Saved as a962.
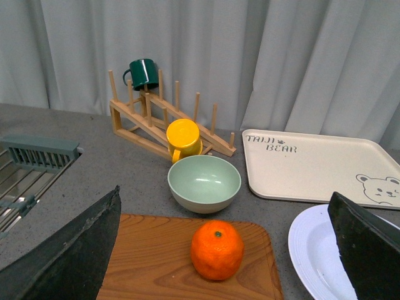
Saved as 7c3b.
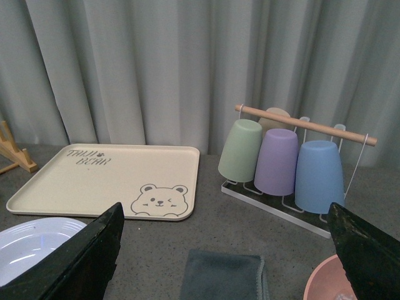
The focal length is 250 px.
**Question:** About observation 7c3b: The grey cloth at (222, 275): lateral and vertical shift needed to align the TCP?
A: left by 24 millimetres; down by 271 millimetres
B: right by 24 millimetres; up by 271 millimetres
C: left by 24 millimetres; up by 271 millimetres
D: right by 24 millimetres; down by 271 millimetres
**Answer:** D

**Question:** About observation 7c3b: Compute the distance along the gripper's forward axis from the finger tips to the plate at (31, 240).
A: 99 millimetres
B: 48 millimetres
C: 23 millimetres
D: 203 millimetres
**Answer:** D

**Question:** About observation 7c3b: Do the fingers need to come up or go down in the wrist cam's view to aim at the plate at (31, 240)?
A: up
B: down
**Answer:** B

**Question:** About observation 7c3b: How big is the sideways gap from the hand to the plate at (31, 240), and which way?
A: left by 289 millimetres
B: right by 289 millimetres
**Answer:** A

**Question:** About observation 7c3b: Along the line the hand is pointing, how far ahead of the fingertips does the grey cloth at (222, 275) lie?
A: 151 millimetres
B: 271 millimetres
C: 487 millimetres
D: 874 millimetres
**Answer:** A

